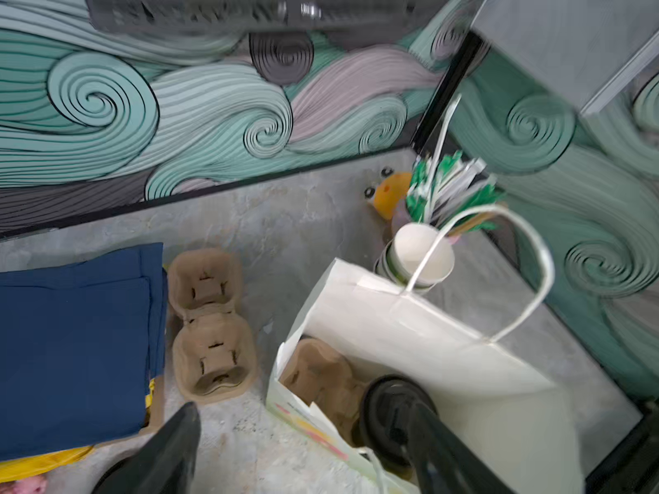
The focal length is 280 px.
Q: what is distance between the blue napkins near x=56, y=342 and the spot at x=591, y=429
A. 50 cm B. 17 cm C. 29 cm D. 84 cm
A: D
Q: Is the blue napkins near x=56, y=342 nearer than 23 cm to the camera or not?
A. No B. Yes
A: A
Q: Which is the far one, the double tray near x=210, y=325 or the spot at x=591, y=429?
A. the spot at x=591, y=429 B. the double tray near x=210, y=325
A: A
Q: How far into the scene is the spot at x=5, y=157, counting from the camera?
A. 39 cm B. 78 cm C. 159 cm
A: A
